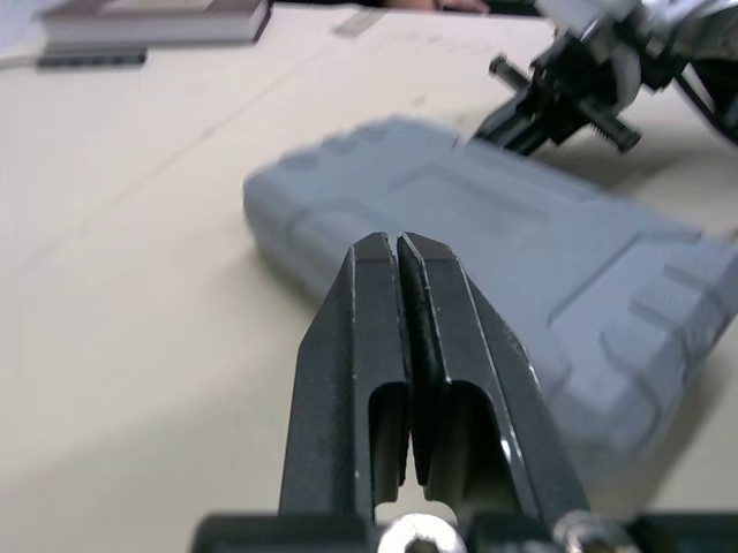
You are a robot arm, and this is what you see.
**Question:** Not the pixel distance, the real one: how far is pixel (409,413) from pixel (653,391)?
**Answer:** 0.113 metres

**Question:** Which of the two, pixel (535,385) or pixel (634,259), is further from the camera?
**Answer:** pixel (634,259)

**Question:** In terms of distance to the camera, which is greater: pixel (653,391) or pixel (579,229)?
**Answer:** pixel (579,229)

